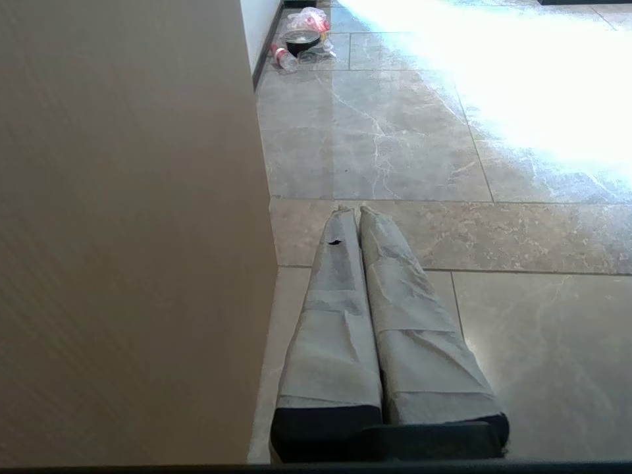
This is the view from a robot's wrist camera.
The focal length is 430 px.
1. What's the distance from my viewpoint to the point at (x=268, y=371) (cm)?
Somewhere near 83.7 centimetres.
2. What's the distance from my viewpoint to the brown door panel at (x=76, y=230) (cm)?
Somewhere near 26.3 centimetres.
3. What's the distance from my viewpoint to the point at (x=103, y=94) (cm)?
Somewhere near 29.2 centimetres.
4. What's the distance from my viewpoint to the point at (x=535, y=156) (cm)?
Somewhere near 131.4 centimetres.
